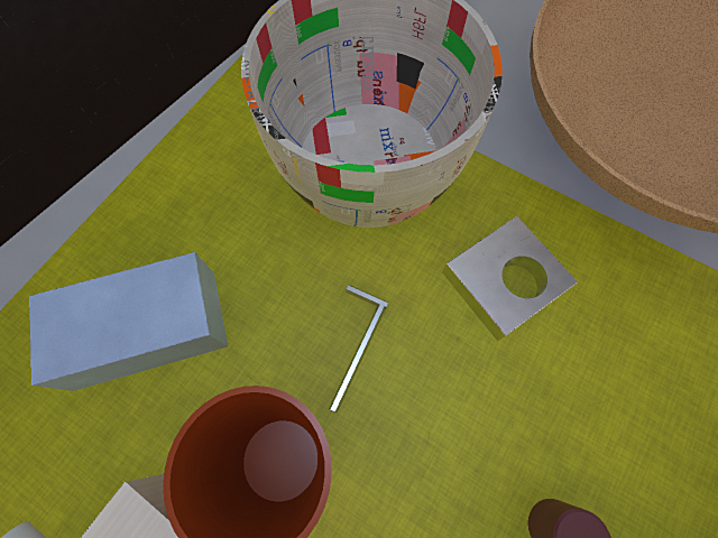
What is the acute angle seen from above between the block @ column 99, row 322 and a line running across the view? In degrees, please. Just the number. 16
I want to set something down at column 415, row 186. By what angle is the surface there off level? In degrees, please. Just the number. 88
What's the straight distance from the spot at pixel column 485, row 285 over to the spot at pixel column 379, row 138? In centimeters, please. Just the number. 15.0
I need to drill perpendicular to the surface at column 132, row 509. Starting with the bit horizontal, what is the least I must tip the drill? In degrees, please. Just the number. 90
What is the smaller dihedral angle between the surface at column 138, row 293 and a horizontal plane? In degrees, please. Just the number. 0
